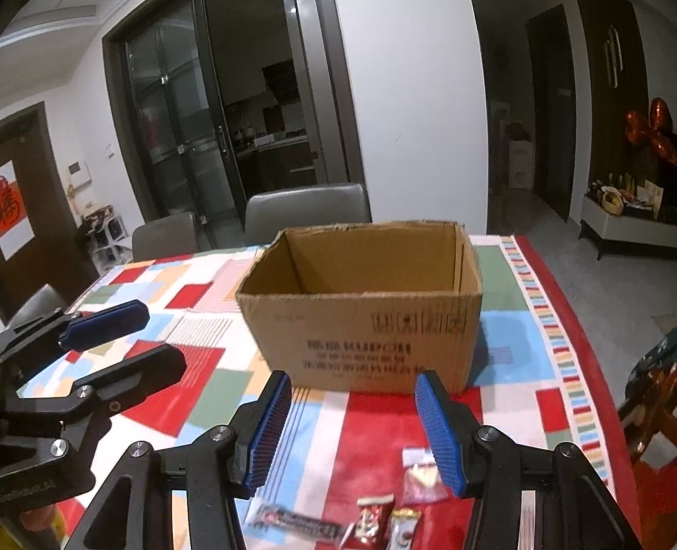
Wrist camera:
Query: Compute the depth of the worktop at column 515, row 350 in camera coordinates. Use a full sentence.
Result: From the viewpoint of this photo, the worktop at column 515, row 350 is 32.8 cm away.
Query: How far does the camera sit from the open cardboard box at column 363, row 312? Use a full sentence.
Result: The camera is separated from the open cardboard box at column 363, row 312 by 24.9 cm.
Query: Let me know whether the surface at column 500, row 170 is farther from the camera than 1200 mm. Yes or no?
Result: Yes
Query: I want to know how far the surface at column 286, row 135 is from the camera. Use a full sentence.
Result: In camera coordinates, the surface at column 286, row 135 has a depth of 335.2 cm.
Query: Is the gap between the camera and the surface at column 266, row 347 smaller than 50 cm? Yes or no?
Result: Yes
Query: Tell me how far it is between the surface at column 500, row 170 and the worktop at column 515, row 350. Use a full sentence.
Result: The direct distance between the surface at column 500, row 170 and the worktop at column 515, row 350 works out to 328.3 cm.
